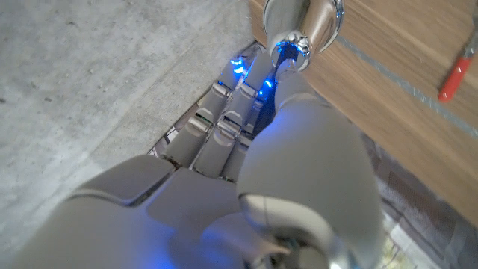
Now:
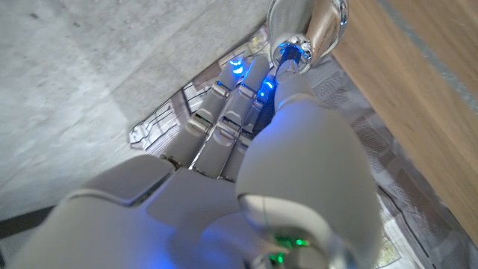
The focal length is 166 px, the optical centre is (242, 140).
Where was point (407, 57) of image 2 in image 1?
[364, 72]
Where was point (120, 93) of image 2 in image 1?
[100, 153]
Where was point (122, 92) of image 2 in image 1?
[103, 151]
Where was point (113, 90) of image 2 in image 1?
[93, 152]
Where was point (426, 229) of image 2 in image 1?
[431, 229]
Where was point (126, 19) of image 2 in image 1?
[100, 84]
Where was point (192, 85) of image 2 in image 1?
[174, 130]
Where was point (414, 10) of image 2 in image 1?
[357, 35]
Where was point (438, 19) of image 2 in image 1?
[379, 39]
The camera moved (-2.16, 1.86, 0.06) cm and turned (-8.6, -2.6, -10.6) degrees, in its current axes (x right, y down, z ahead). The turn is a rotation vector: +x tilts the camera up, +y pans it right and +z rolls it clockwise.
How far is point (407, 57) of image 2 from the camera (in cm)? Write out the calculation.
In image 1: (364, 72)
Lens distortion: small, but non-square pixels can throw off triangulation
Depth by eye ≈ 37.7 cm
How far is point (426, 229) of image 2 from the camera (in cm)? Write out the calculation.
In image 1: (431, 229)
Lens distortion: small, but non-square pixels can throw off triangulation
Depth by eye ≈ 50.0 cm
